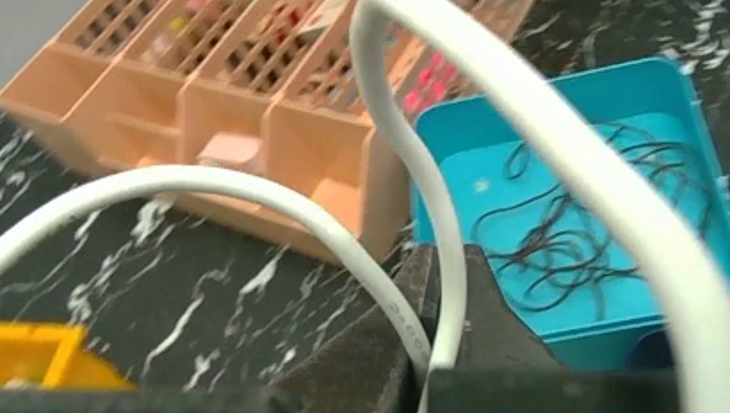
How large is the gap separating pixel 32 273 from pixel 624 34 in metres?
0.496

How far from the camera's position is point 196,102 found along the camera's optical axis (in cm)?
57.2

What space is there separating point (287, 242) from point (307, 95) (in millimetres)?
106

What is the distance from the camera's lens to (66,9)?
852mm

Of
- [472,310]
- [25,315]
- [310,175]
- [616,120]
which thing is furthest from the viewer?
[25,315]

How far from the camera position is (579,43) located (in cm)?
58.7

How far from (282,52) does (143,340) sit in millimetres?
246

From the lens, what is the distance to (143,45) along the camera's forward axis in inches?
24.79

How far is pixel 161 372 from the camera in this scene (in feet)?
1.800

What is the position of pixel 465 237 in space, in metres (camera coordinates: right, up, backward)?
(0.069, -0.021, -0.519)

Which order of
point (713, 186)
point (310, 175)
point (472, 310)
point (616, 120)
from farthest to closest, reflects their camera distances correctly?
point (310, 175) → point (616, 120) → point (713, 186) → point (472, 310)

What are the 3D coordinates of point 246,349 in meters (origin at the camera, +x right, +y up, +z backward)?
(-0.076, -0.094, -0.534)

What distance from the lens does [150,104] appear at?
25.05 inches

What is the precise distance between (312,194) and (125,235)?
156mm

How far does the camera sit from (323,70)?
566 mm

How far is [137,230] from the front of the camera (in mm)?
633

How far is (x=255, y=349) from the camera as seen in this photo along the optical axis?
531mm

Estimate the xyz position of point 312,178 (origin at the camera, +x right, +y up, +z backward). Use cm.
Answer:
(-3.6, 2.1, -58.1)

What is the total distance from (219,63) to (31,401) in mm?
575

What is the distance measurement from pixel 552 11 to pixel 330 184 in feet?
0.762

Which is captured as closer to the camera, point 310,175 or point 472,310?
point 472,310

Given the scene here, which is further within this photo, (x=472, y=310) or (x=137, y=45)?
(x=137, y=45)

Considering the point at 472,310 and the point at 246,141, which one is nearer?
the point at 472,310
